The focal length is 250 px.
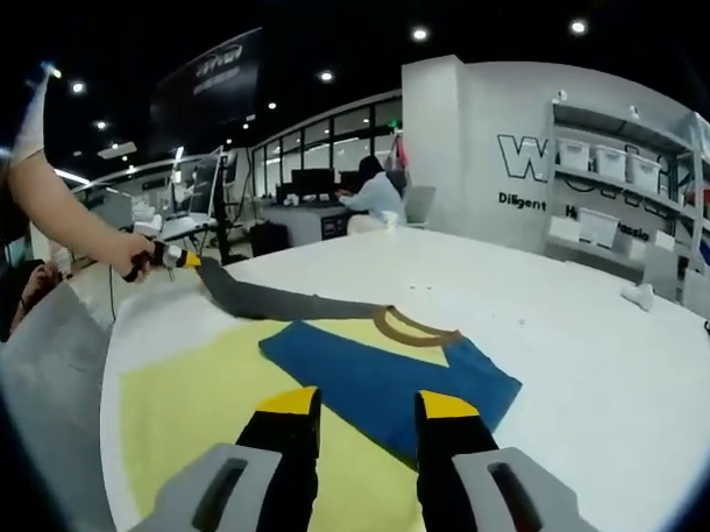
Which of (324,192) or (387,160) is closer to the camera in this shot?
(387,160)

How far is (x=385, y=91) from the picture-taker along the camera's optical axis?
3.09 meters

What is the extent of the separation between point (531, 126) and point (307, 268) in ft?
8.39

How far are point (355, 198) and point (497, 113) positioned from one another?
1.79 m

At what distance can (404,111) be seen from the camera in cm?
243.3

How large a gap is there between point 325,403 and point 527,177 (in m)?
2.61

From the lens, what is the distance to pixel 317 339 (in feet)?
1.07

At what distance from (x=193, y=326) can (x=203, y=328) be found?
0.03 meters

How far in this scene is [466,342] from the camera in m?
0.30

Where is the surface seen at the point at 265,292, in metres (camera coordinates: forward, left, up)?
(0.479, 0.182, -0.053)

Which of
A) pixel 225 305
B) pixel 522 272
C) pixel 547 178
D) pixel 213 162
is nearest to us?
pixel 225 305

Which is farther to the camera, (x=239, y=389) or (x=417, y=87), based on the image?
(x=417, y=87)

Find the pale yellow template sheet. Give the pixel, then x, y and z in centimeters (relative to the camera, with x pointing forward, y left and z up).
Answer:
(186, 395), at (21.0, 19.9, -14.7)

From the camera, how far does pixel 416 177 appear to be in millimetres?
2587

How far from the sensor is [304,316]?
1.278ft

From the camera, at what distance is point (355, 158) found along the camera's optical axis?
13.264ft

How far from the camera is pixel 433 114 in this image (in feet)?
7.23

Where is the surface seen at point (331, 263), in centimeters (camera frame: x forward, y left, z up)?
(65.3, 6.3, 0.6)
